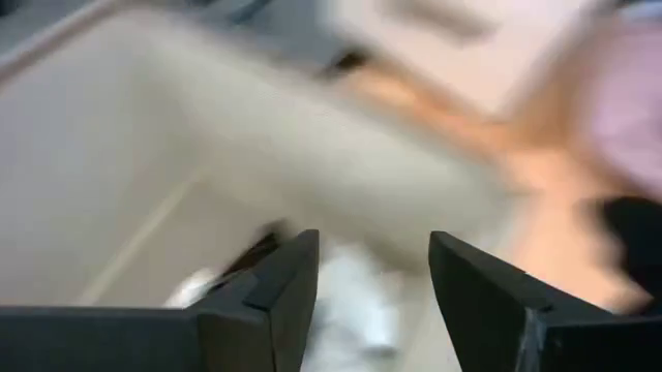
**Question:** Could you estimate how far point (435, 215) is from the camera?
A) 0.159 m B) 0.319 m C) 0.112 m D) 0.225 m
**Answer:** D

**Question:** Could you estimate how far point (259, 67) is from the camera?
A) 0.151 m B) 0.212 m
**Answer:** B

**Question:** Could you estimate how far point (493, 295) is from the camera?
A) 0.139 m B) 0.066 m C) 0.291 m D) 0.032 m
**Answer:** B

